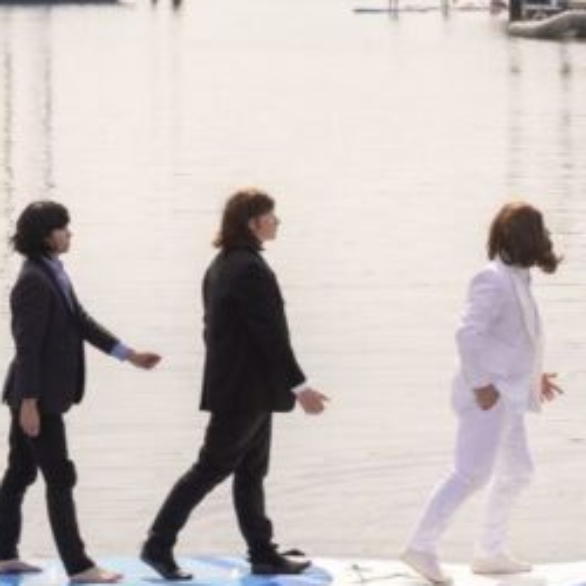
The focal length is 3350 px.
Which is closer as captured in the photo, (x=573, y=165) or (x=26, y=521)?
(x=26, y=521)

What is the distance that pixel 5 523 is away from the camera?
13527mm

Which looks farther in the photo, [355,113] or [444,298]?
[355,113]

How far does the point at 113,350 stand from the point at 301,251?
630 inches

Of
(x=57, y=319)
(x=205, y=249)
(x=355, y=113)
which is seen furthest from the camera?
(x=355, y=113)

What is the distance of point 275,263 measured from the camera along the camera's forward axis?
92.6 ft

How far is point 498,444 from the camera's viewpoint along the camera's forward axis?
13.4 metres

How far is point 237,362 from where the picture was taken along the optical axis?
520 inches

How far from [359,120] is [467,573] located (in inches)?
1441

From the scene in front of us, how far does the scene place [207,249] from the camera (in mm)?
29539

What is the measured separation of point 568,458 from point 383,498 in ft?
4.77

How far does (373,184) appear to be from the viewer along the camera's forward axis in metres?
37.3

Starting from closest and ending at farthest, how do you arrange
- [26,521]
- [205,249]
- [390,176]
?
[26,521] < [205,249] < [390,176]

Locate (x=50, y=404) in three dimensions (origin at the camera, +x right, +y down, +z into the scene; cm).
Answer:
(-95, 44, 1309)

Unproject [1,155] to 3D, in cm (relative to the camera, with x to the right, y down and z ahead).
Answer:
(-367, -173, 4212)

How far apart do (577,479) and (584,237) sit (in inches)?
518

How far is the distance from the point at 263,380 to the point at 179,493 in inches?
24.8

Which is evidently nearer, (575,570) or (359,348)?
(575,570)

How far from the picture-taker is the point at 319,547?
15190mm

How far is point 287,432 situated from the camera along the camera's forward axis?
18.4 meters

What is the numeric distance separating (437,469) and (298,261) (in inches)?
443

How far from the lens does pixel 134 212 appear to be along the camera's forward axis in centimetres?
3321

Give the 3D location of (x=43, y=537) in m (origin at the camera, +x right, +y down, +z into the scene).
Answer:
(-1.14, 1.12, 15.29)
